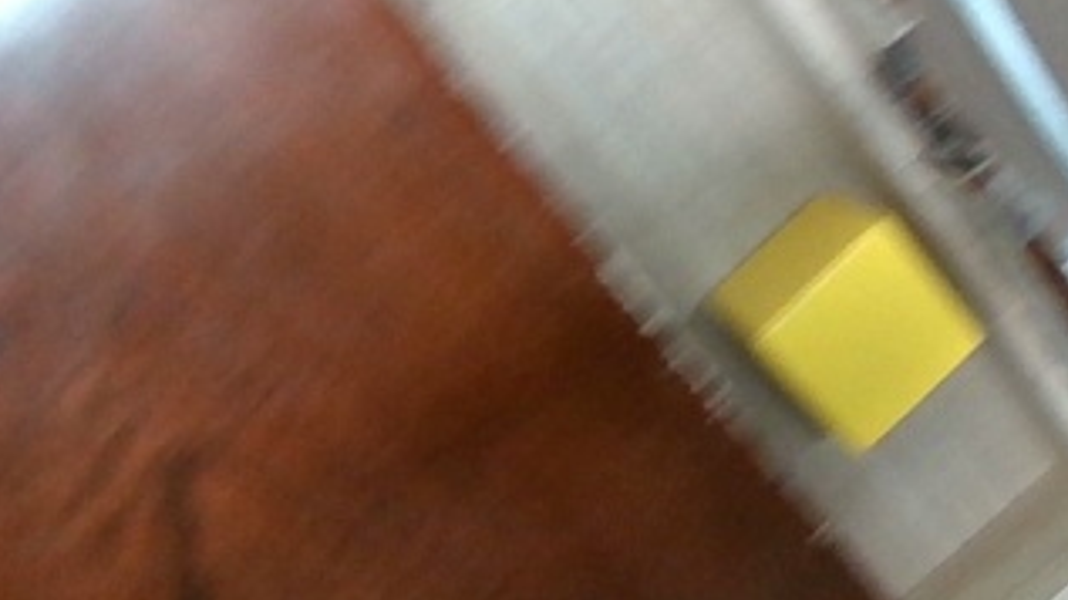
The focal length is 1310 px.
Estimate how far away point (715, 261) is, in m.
0.394
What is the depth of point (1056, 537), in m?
0.414
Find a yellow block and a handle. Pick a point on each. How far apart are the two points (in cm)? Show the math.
Yellow block: pixel (837, 301), depth ~ 35.5 cm
Handle: pixel (1039, 99), depth ~ 38.7 cm
Difference across the image ~ 8.8 cm
Depth difference = 38.7 - 35.5 = 3.2 cm
Straight-line distance = sqrt(difference across the image**2 + depth difference**2) = sqrt(8.8**2 + 3.2**2) = 9.4 cm
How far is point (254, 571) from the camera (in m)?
0.292
